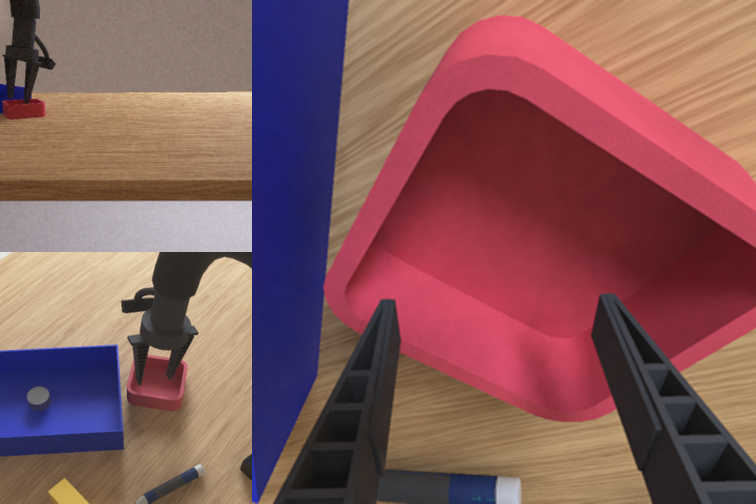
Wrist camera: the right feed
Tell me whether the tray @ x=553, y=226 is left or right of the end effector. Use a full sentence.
To reach the tray @ x=553, y=226, the hand has to go right.

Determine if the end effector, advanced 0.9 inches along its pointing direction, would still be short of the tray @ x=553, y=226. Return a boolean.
True

